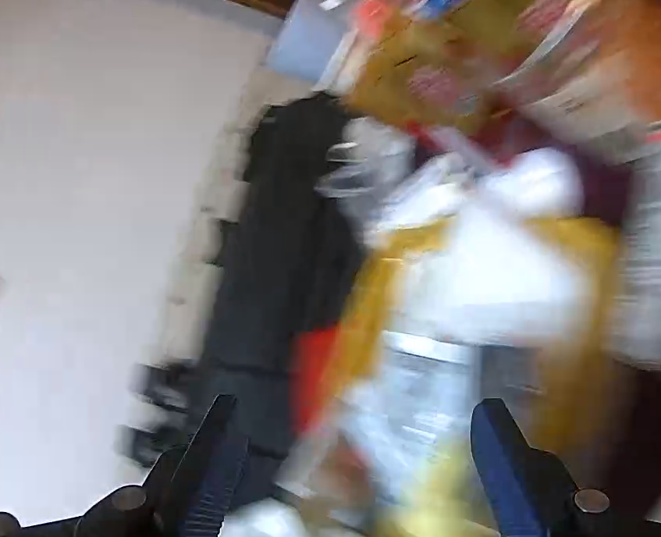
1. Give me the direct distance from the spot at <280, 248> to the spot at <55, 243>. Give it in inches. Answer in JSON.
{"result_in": 27.3}
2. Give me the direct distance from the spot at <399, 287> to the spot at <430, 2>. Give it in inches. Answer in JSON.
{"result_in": 7.3}
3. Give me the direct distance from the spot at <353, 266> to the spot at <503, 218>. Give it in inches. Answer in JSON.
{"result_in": 40.8}
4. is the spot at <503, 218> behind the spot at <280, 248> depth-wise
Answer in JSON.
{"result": false}
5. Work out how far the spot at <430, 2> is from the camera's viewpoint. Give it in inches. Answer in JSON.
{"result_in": 6.4}
